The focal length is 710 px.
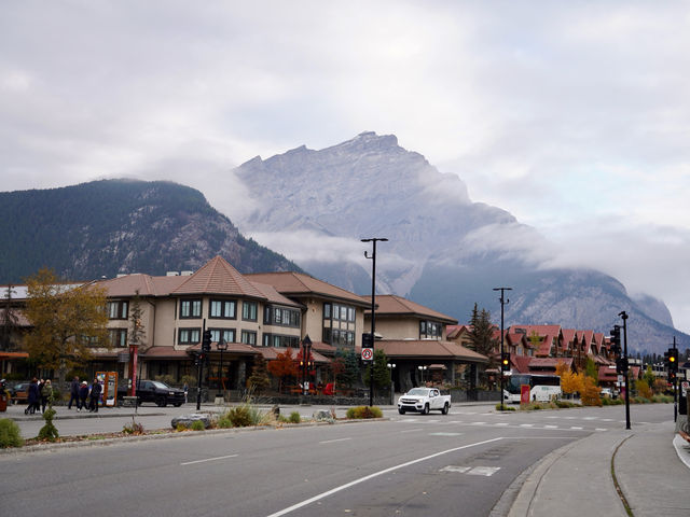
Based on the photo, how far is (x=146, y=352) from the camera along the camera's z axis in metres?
68.0

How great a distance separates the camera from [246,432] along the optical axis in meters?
24.5

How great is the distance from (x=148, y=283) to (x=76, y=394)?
37.4 meters

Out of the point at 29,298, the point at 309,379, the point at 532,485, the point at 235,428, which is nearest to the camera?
the point at 532,485

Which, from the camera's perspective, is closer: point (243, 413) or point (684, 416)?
point (243, 413)

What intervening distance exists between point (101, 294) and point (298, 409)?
74.8 feet

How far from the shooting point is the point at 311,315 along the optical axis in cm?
7819

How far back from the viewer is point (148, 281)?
73688mm

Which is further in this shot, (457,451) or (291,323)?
(291,323)

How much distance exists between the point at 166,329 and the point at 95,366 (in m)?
8.65

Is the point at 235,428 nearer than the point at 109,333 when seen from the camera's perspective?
Yes

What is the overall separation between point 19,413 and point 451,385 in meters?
52.4

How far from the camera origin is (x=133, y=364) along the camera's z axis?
43.1 metres

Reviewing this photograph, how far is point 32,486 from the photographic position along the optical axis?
37.9 ft

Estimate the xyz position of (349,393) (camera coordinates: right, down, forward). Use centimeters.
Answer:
(45, 1248, 6556)

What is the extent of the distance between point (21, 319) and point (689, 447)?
72.5 meters

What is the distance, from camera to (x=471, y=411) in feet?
167

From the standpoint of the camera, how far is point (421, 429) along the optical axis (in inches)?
1165

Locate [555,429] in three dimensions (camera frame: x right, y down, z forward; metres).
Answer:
(9.92, 8.04, 33.44)

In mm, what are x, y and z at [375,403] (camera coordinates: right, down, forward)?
(2480, 11703, 57344)

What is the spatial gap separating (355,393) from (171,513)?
186 ft

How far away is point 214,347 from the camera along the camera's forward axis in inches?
2512

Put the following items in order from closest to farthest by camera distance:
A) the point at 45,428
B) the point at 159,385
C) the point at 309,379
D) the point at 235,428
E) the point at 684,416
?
the point at 45,428, the point at 235,428, the point at 684,416, the point at 159,385, the point at 309,379
